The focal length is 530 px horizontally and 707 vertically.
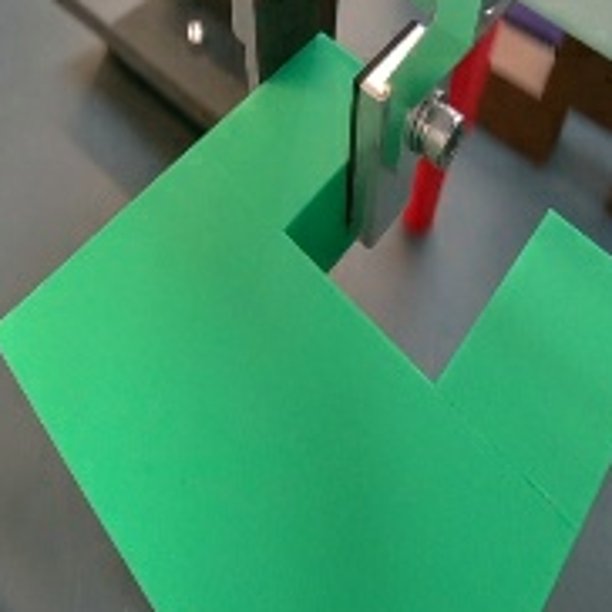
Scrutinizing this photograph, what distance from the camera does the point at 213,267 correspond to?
11.9 cm

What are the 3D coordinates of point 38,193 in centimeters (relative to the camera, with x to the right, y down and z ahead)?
(-12.9, -4.1, 24.8)

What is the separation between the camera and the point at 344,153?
133 mm

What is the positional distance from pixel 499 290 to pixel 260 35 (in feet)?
0.25

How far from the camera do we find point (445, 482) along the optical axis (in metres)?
0.10

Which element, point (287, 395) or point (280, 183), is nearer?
point (287, 395)

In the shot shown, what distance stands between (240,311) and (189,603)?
0.04 m

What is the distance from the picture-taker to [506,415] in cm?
10.5

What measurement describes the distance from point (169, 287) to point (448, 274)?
156 millimetres

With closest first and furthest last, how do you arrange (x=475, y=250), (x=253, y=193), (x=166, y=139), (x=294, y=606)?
1. (x=294, y=606)
2. (x=253, y=193)
3. (x=475, y=250)
4. (x=166, y=139)

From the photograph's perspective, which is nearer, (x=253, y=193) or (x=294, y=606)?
(x=294, y=606)

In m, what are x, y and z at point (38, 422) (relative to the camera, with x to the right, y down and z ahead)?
(-0.101, 0.033, 0.198)

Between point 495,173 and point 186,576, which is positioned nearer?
point 186,576

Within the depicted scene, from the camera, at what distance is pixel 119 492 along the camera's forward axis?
100 mm

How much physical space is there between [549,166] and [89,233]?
232mm

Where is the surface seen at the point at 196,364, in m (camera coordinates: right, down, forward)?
(-0.023, 0.009, 0.110)

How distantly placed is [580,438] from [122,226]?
105 millimetres

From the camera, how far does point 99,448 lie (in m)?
0.10

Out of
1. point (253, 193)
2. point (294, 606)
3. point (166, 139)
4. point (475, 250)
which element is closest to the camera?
point (294, 606)

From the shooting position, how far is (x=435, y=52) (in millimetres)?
113

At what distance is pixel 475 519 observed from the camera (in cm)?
9.7

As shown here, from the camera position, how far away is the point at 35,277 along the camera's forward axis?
8.84 inches

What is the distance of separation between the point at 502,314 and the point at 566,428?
2.1 cm
